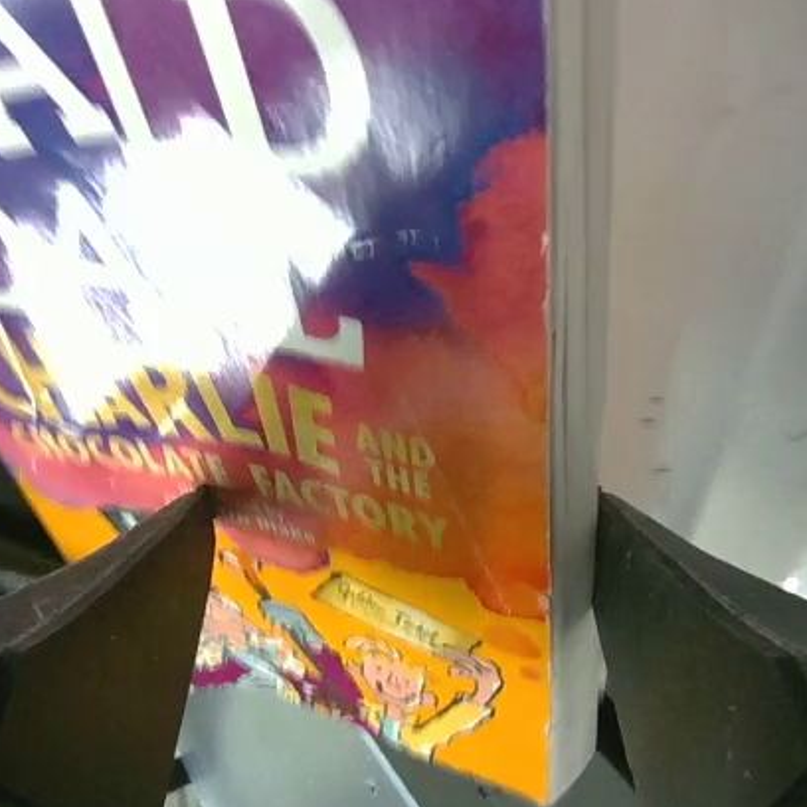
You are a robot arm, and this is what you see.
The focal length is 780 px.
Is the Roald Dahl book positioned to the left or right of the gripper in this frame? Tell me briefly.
Left, that's it.
